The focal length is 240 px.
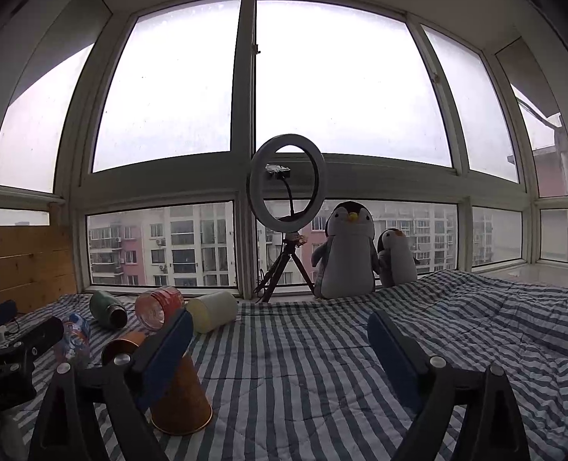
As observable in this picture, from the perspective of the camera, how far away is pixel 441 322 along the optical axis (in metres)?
0.368

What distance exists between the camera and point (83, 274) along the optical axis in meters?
0.668

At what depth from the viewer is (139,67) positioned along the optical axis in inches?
27.22

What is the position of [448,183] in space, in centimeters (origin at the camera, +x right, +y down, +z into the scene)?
(66.5, -19.9, 76.4)

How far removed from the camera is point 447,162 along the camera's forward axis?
0.833 m

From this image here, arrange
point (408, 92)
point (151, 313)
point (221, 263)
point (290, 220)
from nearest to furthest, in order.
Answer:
point (151, 313) → point (290, 220) → point (221, 263) → point (408, 92)

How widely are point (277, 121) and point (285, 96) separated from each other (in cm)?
11.3

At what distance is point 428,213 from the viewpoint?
0.818 m

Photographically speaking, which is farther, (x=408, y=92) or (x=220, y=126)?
(x=408, y=92)

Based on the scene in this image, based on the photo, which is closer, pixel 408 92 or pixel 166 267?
pixel 166 267

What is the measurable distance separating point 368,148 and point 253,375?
0.807 meters

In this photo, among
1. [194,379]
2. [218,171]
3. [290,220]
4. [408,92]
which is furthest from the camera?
[408,92]

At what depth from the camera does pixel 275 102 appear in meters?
0.761

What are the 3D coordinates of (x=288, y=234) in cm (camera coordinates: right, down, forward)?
(1.1, 1.1, 63.8)

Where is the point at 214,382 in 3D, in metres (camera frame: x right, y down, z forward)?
(-0.091, 0.199, 0.251)

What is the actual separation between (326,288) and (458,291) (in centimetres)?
38.1

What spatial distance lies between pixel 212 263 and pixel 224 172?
30.1 centimetres

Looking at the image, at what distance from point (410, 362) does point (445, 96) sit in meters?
1.239

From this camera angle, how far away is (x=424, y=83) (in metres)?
0.828

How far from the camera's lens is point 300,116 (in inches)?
30.33

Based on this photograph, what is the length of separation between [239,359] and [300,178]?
1.708 feet

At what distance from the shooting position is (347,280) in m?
0.630

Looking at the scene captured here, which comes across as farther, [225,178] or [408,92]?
[408,92]
